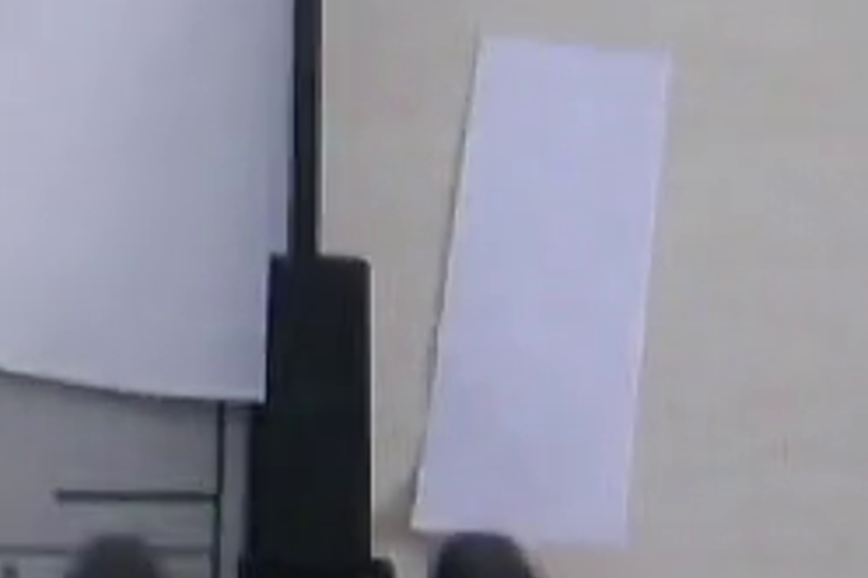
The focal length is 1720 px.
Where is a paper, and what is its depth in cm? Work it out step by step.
Position in the image: (537, 383)
Endpoints: (446, 284), (645, 303)
Size in the image = sqrt((645 - 446)**2 + (303 - 284)**2) = 200 px
Physical size ~ 3.5 cm
Depth = focal length * physical size / size in the image = 1720 * 3.5 / 200 = 30.1 cm
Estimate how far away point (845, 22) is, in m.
0.337
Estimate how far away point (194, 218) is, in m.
0.274
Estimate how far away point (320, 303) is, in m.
0.246
